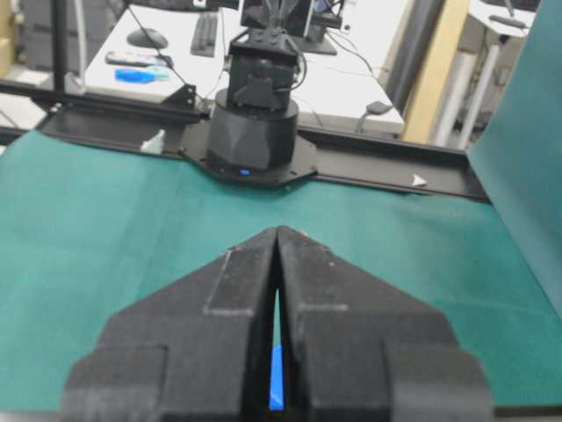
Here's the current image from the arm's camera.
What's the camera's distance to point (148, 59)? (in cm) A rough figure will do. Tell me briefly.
Maybe 118 centimeters.
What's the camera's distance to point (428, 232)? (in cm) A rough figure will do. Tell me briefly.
Maybe 69 centimeters.
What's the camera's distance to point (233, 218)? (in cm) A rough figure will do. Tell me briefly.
Maybe 66 centimeters.
